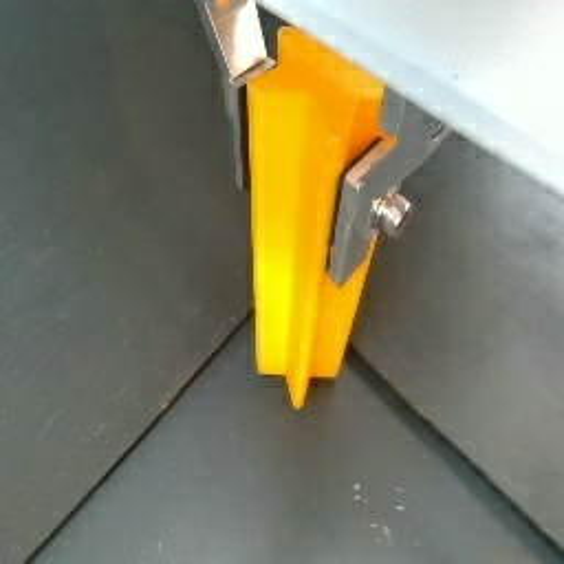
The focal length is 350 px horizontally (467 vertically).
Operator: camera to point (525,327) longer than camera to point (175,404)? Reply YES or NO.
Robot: NO
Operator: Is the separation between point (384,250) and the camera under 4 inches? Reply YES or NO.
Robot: NO
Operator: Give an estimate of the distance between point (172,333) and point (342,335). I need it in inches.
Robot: 4.1
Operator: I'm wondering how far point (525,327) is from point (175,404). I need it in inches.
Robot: 8.2
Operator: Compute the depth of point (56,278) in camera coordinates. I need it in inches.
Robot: 7.1
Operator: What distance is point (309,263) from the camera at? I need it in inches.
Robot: 6.3
